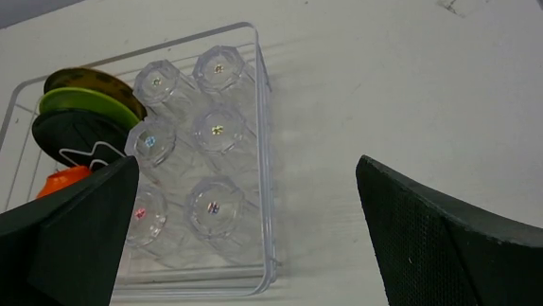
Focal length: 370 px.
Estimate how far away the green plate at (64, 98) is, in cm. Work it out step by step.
Real span ≈ 12.4 cm
Edges: (42, 97), (134, 114)
Span in the image = √((134 − 42)² + (114 − 97)²) = 94 px
Depth = focal length × real span / span in the image = 370 × 12.4 / 94 = 48.8 cm
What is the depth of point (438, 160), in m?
0.42
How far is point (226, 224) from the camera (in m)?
0.35
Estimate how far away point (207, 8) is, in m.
0.66
